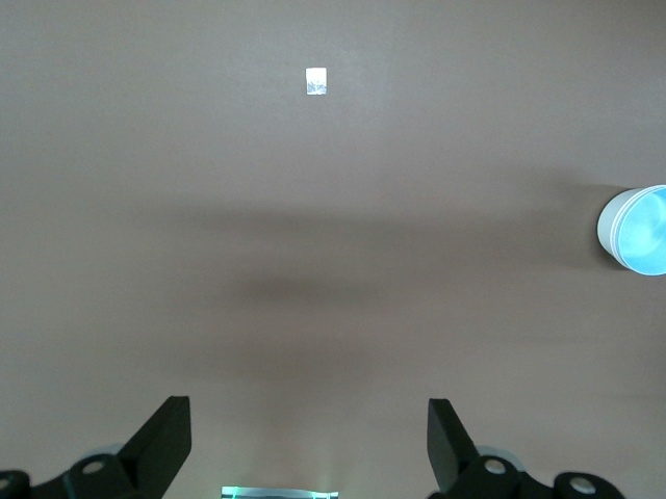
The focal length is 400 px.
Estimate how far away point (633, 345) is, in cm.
63.3
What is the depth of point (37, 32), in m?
0.47
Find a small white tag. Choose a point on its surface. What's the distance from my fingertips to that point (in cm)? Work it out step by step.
Where the fingertips would meet: pixel (310, 406), depth ≈ 16.4 cm
Small white tag: pixel (315, 81), depth ≈ 49.8 cm
Forward = object depth - fingertip depth = 49.8 - 16.4 = 33.4 cm
Right of the fingertips ≈ -1.5 cm
Down from the fingertips ≈ -27.6 cm
Straight-line distance = √(forward² + right² + down²) = √(33.4² + (-1.5)² + (-27.6)²) = 43.4 cm
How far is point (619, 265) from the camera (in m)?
0.59
